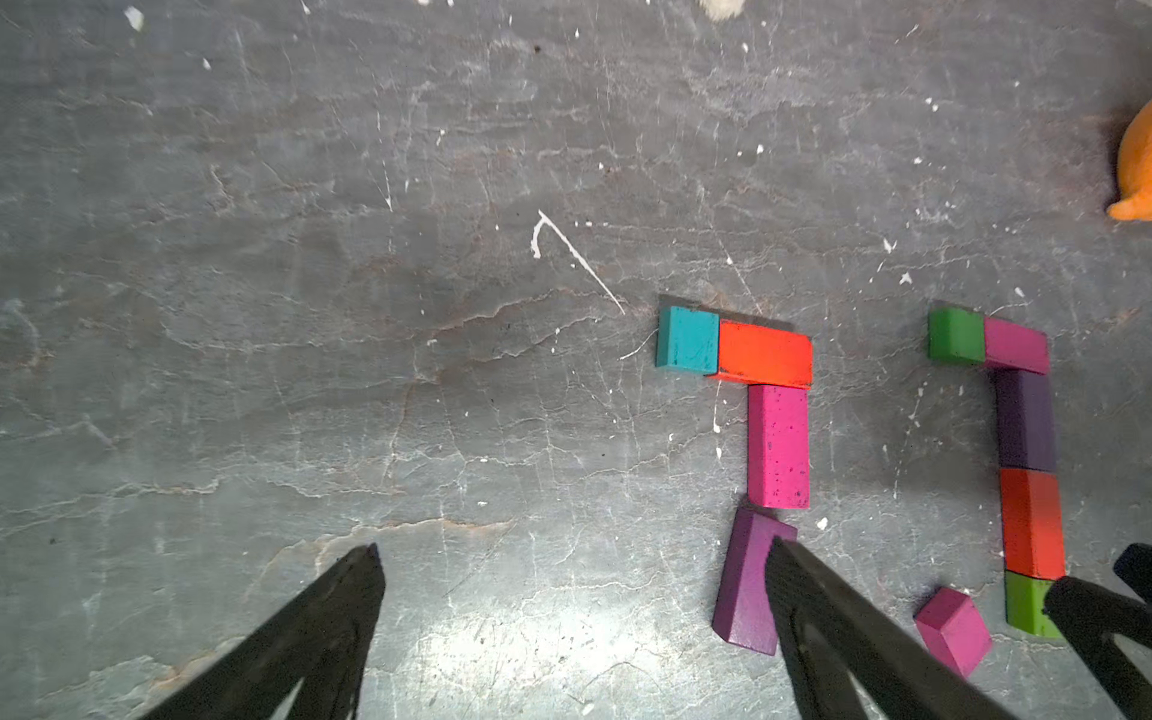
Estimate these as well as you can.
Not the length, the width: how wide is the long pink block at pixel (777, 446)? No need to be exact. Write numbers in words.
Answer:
Three centimetres.
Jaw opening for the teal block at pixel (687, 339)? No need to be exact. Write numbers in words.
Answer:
Three centimetres.
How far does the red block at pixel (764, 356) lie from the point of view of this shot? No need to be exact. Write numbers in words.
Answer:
Twenty-two centimetres.
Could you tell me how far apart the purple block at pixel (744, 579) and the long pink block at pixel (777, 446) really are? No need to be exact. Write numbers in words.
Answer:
Seven centimetres.
